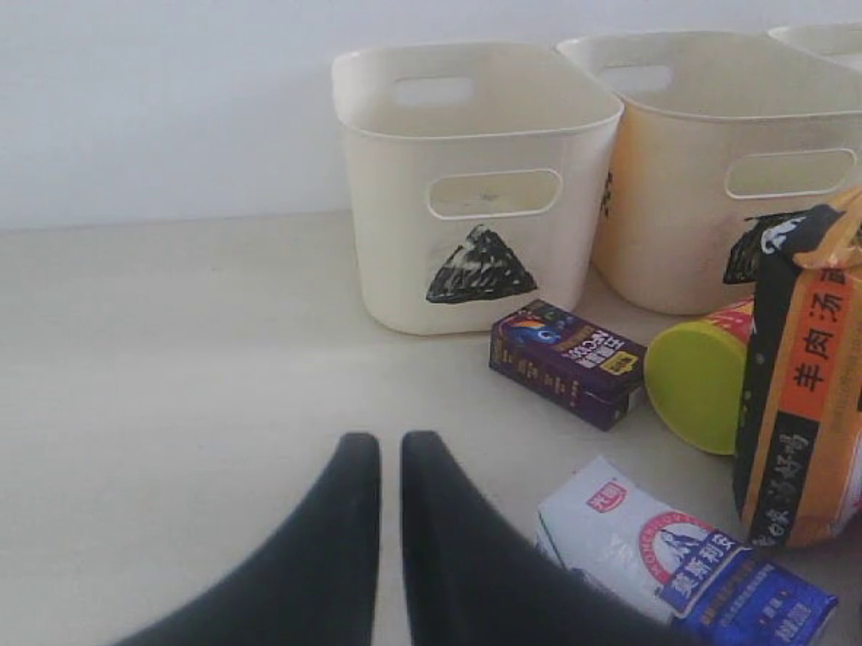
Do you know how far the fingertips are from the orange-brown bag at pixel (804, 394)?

From the end effector fingertips to the orange-brown bag it is 21.3 centimetres.

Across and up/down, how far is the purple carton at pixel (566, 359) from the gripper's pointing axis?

Aligning the claw with the purple carton at pixel (566, 359) in gripper coordinates takes 9.6 centimetres right and 9.1 centimetres down.

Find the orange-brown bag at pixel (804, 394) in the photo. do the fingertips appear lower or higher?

The fingertips are lower in the photo.

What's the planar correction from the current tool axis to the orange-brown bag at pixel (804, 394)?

Aligning the claw with the orange-brown bag at pixel (804, 394) in the gripper's frame takes 15.1 centimetres right and 4.9 centimetres down.

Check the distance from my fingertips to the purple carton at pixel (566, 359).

The gap from the gripper tips to the purple carton is around 29.8 centimetres.

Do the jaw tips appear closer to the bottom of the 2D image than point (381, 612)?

No.

